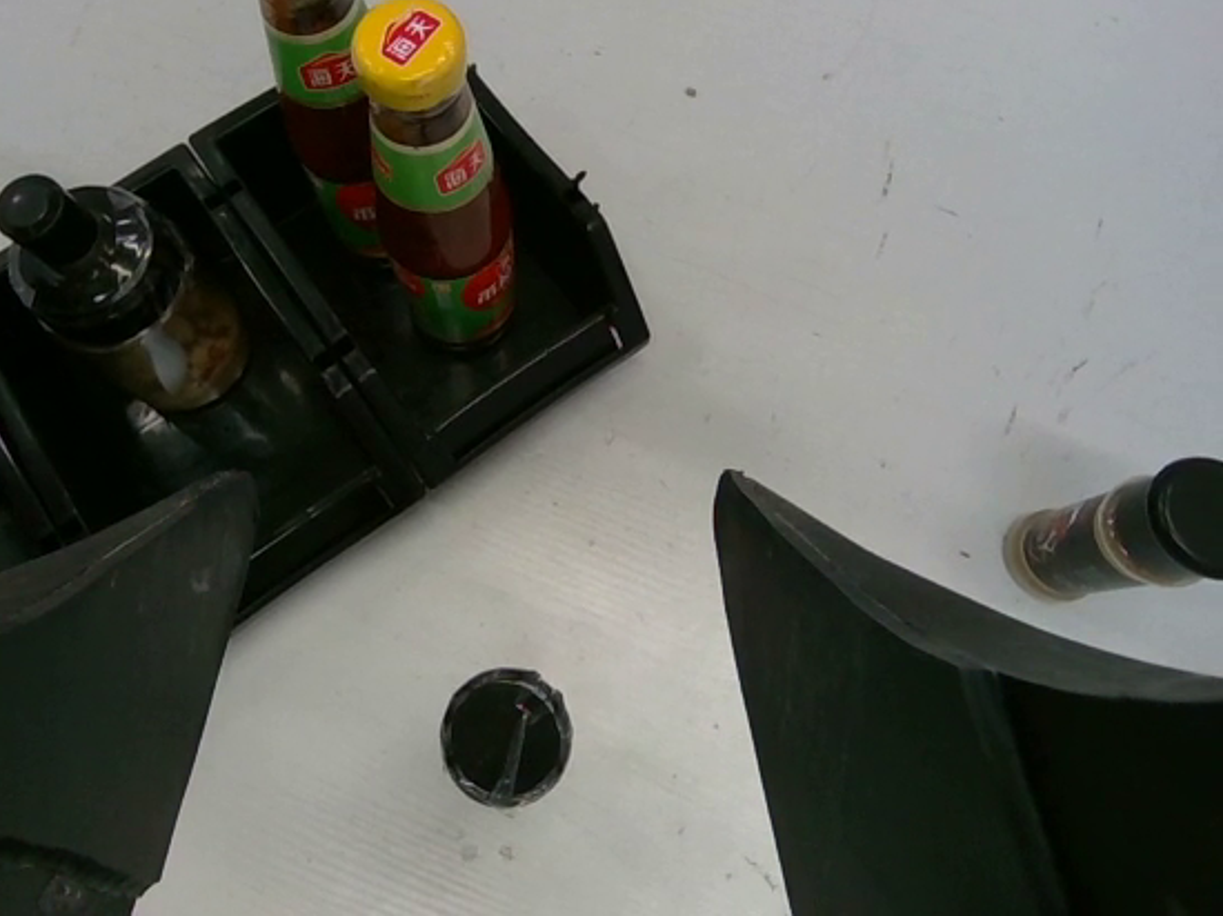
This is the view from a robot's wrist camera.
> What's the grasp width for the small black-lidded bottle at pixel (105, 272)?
6.1 cm.
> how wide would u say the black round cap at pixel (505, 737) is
4.0 cm.
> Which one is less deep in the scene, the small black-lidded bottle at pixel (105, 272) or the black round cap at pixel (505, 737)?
The black round cap.
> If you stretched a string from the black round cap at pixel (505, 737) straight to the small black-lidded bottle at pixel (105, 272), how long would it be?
21.5 cm.
